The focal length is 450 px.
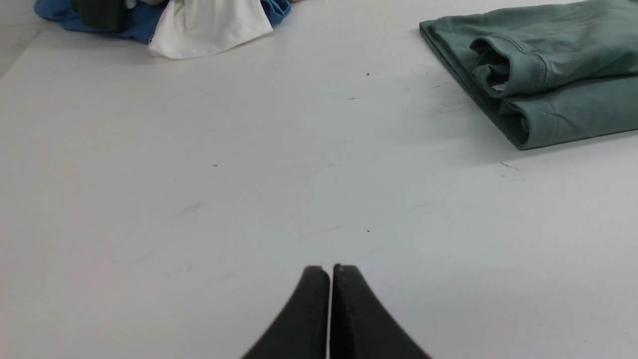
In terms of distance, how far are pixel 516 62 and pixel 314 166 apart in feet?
0.557

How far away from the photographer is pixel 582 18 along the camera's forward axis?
0.440 m

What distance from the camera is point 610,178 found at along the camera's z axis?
12.16 inches

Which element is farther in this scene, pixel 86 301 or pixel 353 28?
pixel 353 28

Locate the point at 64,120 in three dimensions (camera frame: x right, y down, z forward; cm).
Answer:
(-24.6, -6.2, 43.4)

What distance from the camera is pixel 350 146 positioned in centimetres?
36.5

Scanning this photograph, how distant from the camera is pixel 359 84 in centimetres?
43.9

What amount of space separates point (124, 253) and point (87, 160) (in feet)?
0.413

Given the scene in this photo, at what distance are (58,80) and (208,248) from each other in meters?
0.342

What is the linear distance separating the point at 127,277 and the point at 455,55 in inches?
13.84

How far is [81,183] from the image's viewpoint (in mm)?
358

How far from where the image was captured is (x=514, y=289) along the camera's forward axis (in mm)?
251

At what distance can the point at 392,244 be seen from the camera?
283 mm

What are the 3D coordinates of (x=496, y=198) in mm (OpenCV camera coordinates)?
(118, 9, 305)

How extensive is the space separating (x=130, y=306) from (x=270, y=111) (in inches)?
8.45

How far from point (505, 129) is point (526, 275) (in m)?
0.141

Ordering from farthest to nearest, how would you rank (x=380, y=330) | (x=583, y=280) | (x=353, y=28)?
(x=353, y=28), (x=583, y=280), (x=380, y=330)

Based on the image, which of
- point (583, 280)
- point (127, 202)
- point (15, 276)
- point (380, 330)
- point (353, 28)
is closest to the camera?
point (380, 330)

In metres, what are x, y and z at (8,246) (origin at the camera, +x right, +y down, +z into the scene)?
(-0.216, 0.042, 0.311)

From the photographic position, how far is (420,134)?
1.205 feet

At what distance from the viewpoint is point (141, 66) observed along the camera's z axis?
0.513 m

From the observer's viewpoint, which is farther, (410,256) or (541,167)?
(541,167)

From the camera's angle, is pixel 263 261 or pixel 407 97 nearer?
pixel 263 261
